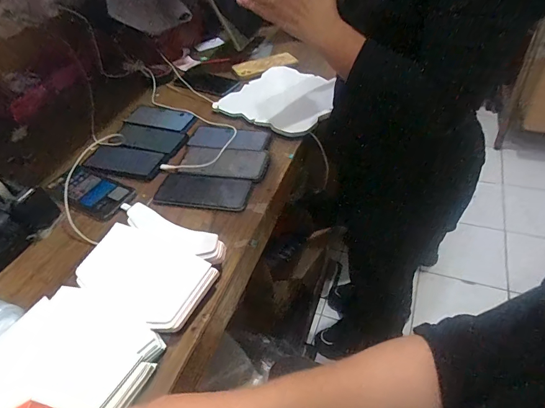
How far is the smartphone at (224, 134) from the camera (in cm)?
75.1
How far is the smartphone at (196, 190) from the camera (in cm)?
64.3
